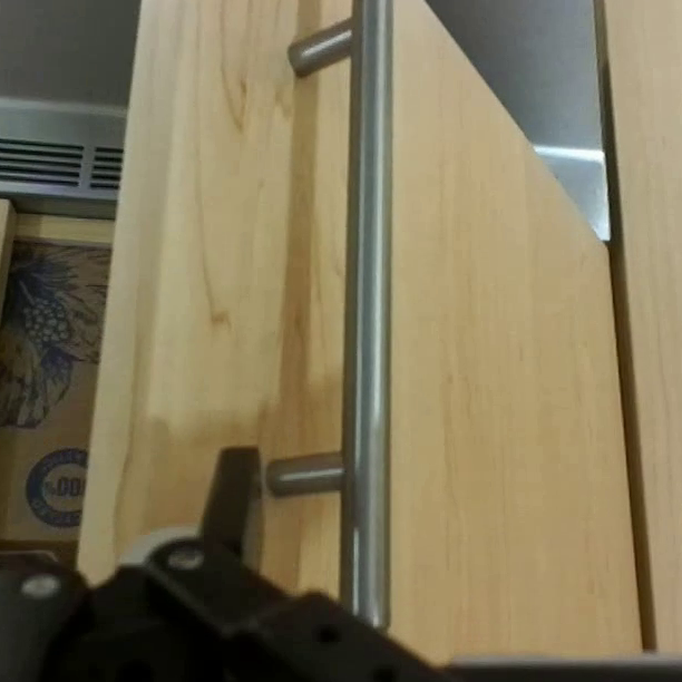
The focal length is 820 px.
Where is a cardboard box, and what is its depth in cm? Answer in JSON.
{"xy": [29, 488], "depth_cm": 45.7}
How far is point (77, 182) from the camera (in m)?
0.499
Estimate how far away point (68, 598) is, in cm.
10.5
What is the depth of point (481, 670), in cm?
9.8
